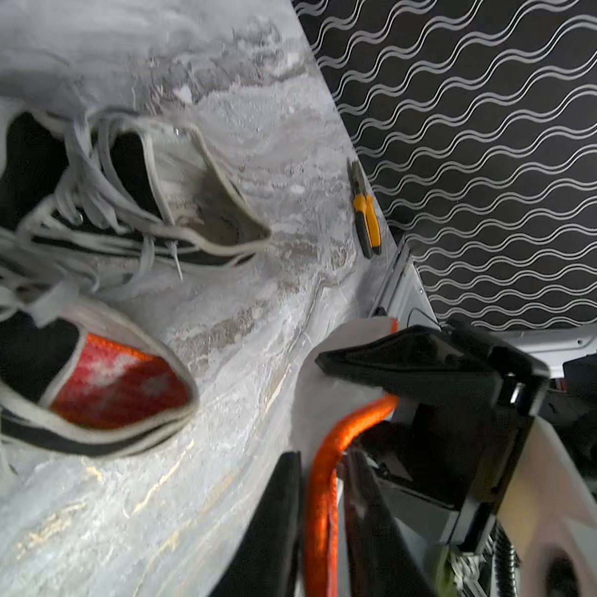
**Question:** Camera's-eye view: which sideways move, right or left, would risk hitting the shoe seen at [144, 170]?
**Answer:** left

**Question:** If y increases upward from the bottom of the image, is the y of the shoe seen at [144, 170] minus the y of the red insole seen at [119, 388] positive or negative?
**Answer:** positive

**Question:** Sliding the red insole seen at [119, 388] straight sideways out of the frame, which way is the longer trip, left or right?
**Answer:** right

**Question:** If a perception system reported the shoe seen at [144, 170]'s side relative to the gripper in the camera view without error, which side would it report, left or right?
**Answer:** left

